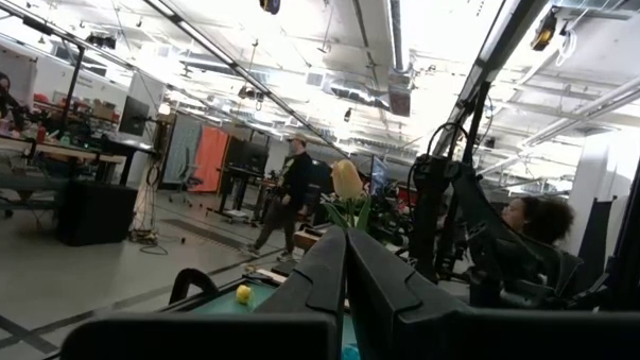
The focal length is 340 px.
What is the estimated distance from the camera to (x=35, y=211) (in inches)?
123.05

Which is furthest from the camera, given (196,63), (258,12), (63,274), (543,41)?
(196,63)

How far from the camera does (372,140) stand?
5459mm

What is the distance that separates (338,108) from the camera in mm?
5379

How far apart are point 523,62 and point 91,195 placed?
14.376 ft

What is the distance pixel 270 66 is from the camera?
5.229 metres

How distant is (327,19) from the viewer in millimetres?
3800

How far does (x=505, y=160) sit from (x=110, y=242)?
5.081 m

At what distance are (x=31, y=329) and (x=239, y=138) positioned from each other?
153.29 inches

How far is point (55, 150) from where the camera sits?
9.205 ft

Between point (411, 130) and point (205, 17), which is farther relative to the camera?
point (411, 130)

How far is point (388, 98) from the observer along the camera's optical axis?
197.75 inches

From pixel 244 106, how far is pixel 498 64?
12.448 ft

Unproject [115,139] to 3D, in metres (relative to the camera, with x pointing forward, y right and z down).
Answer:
(3.451, -2.083, -0.409)

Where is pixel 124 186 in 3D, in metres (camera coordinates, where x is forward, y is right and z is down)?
(3.274, -1.886, 0.062)

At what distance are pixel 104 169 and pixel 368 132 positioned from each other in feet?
11.950

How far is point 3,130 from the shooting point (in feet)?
8.883

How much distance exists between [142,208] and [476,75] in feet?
12.618

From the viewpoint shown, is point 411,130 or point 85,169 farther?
point 411,130

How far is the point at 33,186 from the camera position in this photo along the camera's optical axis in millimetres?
2820

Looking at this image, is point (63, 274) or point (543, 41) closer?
point (63, 274)

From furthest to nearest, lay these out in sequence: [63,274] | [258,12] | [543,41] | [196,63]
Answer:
[196,63] > [258,12] > [543,41] > [63,274]

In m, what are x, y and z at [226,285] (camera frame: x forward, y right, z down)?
(0.766, -0.211, 0.237)
